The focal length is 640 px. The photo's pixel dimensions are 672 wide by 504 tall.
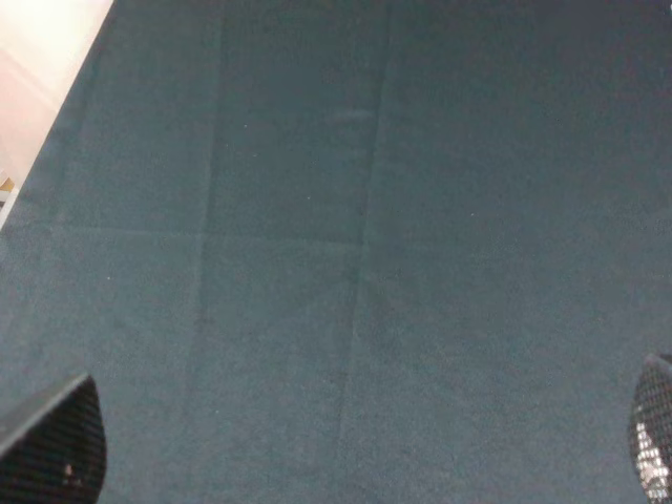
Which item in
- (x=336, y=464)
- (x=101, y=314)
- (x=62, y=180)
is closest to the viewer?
(x=336, y=464)

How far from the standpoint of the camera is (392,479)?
334 mm

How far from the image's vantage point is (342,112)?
46.8cm

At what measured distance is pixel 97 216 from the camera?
421 mm

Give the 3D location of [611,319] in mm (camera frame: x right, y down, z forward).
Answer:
(163, 42, 380)

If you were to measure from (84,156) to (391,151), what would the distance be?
214 mm

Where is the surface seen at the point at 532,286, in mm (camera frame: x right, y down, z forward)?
(121, 23, 392)

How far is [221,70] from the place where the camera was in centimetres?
49.1

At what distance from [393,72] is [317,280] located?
7.43 inches

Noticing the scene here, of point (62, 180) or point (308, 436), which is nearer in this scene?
point (308, 436)

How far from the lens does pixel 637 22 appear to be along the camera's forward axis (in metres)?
0.516

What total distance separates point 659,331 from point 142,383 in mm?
299

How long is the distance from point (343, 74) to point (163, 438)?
0.292 m

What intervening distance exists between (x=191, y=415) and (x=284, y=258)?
0.109 meters

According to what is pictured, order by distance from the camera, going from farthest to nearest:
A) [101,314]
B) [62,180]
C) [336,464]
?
1. [62,180]
2. [101,314]
3. [336,464]

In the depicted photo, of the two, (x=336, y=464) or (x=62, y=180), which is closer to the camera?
(x=336, y=464)

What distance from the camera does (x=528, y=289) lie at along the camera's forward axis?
39.0 centimetres

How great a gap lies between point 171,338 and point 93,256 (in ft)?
0.261

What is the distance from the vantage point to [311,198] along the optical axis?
0.427 m

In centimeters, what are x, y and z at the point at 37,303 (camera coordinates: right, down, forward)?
(-17.9, 3.3, 38.9)

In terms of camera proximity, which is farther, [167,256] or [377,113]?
[377,113]

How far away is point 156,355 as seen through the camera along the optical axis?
370 millimetres

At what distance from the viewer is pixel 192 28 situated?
0.517 m
